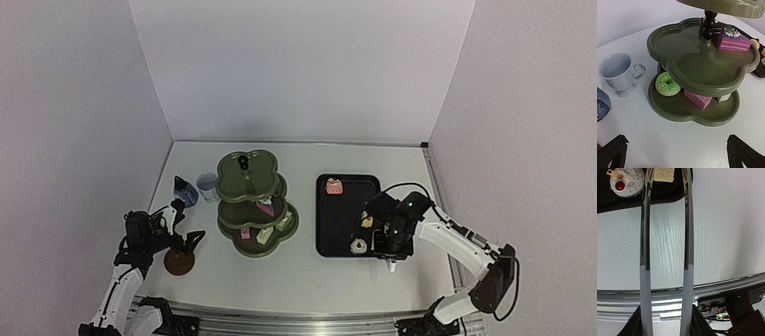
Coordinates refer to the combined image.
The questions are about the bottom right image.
**Question:** how far left-right is the white coconut ball at 626,185 relative to the hand
Answer in cm. No need to be exact.
**Answer:** 5 centimeters left

**Question:** Before approaching the yellow pastry at 664,168, how far must I move horizontally and vertically to be lined up, in cm? No need to be exact.
**Answer:** 0 centimeters left and 11 centimeters up

**Question:** In the hand cam, gripper up or down to aim squarely at the white coconut ball at 626,185?
**Answer:** up

**Question:** Tell me the along-axis distance from the gripper's tips to the white coconut ball at 626,185. Answer in cm. No need to be exact.
**Answer:** 12 centimeters

